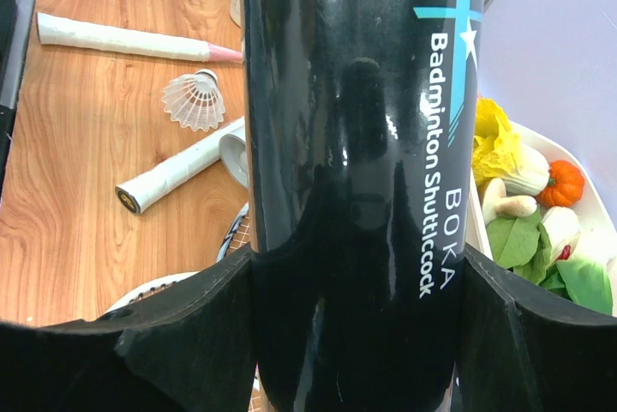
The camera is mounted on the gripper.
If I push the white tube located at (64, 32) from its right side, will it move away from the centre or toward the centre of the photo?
Away from the centre

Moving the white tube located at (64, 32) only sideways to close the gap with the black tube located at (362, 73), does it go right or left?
Right

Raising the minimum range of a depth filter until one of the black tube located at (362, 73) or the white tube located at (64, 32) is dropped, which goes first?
The black tube

